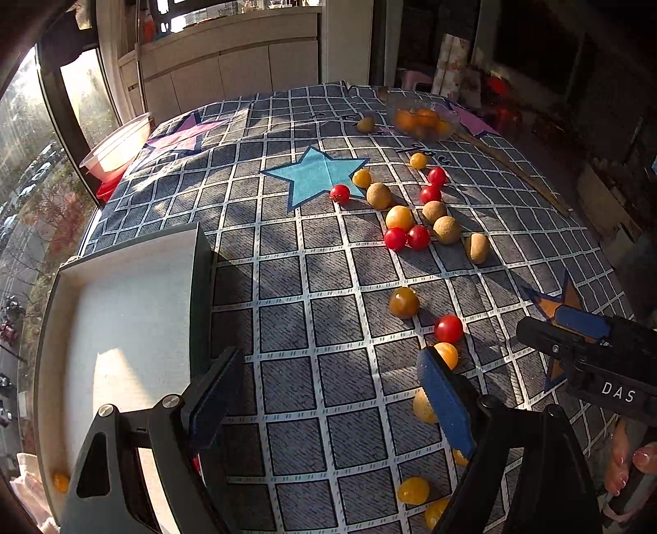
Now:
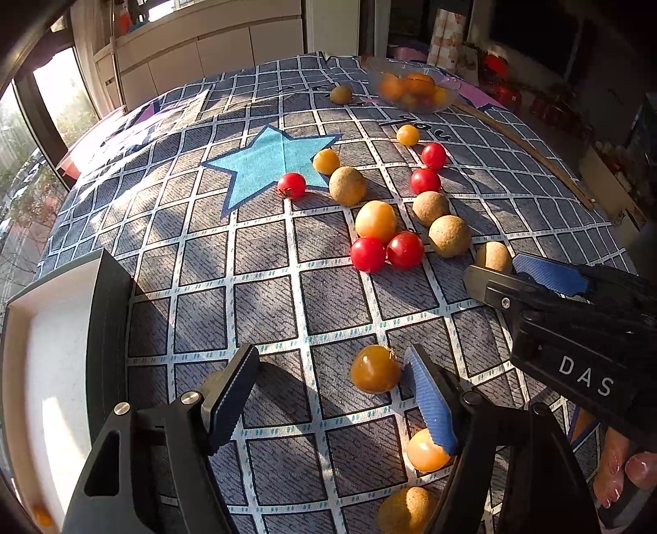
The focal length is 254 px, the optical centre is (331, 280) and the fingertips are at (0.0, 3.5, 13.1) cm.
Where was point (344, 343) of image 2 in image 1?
[382, 291]
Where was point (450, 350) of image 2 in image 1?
[449, 299]
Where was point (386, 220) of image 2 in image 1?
[406, 217]
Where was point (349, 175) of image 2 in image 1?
[381, 188]
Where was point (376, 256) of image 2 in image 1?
[400, 240]
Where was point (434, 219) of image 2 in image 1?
[436, 218]
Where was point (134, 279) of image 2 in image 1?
[215, 251]
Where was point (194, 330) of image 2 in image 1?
[276, 283]
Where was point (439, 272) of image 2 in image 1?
[441, 252]
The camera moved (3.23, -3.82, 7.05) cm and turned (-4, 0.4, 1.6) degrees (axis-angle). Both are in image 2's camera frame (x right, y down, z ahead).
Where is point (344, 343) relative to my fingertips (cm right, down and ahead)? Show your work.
Same point in image 1: (382, 291)
Lens distortion: small
Without the rotation = (382, 291) rotated by (4, -0.4, -1.6) degrees = (380, 272)
Disparity in y = 272 − 343 = -71 px
Pixels from centre = 272 − 280 = -8 px
Depth = (focal length × move down − pixels from centre × move ahead) / disparity = (254 × (-3.82) − (-8) × 7.05) / (-71) = (-970.28 − (-56.4)) / (-71) = -913.88 / (-71) = 12.9 cm
Right of the camera = (x − centre x) × depth / focal length = (344 − 331) × 12.9 / 254 = 0.7 cm
Down from the camera = (y − centre y) × depth / focal length = (343 − 280) × 12.9 / 254 = 3.2 cm
From the fingertips = (right, down, depth) − fingertips = (0.7, 3.2, 12.9) − (0.0, 3.5, 13.1) = (0.7, -0.3, -0.2) cm
If I closed now, would that point be between the fingertips? yes
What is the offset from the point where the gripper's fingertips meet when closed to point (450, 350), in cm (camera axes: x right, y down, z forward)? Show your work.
Same point in image 1: (449, 299)
Lens distortion: too large to triangulate
Estimated depth ≈ 12.2 cm
Right of the camera ≈ 6.4 cm
Down from the camera ≈ 3.7 cm
From the fingertips = (right, down, depth) − fingertips = (6.4, 3.7, 12.2) − (0.0, 3.5, 13.1) = (6.4, 0.2, -0.9) cm
If I closed now, would that point be between the fingertips? no
